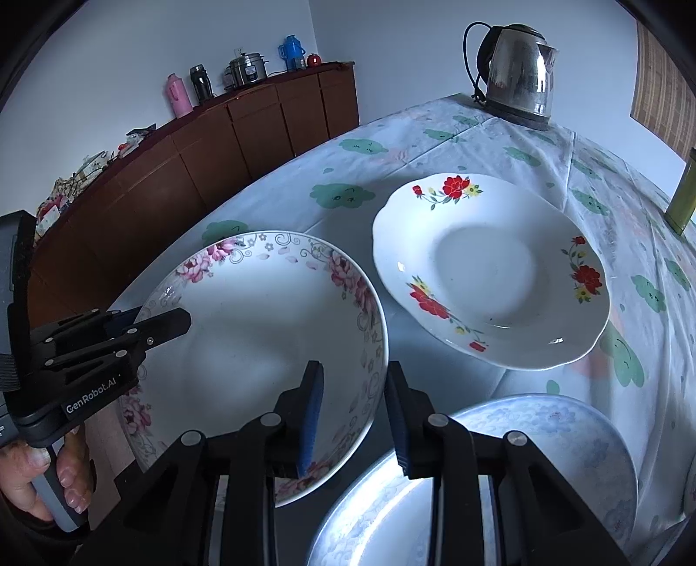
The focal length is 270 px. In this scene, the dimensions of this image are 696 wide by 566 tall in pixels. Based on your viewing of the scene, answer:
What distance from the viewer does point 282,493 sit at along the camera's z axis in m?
0.09

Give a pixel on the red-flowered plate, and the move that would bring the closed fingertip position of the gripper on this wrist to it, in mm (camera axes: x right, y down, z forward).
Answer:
(492, 270), offset (100, -58, 43)

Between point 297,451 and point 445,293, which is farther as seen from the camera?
point 445,293

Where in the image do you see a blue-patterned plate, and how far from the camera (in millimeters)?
(544,440), 95 millimeters

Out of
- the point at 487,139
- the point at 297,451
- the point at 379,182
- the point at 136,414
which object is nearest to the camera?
the point at 297,451

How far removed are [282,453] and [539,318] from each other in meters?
0.17

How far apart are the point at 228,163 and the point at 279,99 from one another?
1.942 ft

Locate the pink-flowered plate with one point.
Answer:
(261, 322)

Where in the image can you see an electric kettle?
(518, 74)

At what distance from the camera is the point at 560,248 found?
162mm

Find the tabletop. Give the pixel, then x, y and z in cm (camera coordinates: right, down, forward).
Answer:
(500, 144), at (22.9, -23.7, 30.9)

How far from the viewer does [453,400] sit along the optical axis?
0.13m

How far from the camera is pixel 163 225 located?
1380 millimetres

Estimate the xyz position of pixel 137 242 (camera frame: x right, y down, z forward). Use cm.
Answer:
(-136.0, -36.8, 127.5)

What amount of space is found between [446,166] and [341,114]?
2.23m

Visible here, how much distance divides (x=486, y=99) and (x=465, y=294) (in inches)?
22.45

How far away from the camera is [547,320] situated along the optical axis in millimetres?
139

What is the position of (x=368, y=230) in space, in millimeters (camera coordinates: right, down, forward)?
(15, -56, 211)

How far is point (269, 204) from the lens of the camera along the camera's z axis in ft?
0.83

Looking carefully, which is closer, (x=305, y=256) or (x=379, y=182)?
(x=305, y=256)

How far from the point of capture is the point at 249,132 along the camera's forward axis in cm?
147.2

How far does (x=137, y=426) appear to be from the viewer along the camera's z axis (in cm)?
10.8
